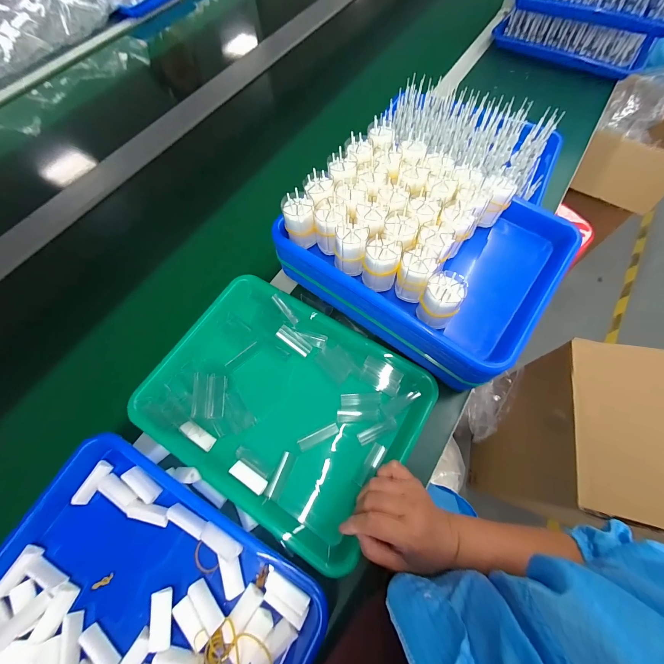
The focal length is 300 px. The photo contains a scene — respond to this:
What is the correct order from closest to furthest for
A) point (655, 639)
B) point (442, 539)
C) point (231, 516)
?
point (655, 639)
point (442, 539)
point (231, 516)

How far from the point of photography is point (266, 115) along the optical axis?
1.391 meters

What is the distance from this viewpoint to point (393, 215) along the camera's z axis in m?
0.340

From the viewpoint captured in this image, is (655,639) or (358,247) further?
(358,247)

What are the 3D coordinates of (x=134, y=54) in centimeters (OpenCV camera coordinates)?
(-63.8, -89.5, 95.3)

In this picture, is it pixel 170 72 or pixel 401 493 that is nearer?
pixel 401 493

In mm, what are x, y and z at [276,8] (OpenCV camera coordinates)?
(-224, -1308, 1193)

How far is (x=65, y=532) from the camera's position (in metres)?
0.351

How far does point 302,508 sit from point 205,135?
4.678 ft

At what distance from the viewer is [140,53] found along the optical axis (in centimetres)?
96.3

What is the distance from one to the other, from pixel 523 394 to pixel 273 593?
69.3 cm

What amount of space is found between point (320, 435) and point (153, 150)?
735 mm

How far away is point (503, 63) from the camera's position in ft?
2.287

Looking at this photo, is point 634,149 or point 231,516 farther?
point 634,149

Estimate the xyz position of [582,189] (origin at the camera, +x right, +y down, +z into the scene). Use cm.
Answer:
(85.4, -48.7, 100.8)

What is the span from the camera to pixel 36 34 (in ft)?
2.537

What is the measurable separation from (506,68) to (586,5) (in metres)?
0.152

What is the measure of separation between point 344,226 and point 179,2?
4.082ft

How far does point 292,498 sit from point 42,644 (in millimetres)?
270

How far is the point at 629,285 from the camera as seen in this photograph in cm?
120.6

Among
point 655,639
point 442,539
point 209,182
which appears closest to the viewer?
point 655,639

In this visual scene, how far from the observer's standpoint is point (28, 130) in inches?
34.55

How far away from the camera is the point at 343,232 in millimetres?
335
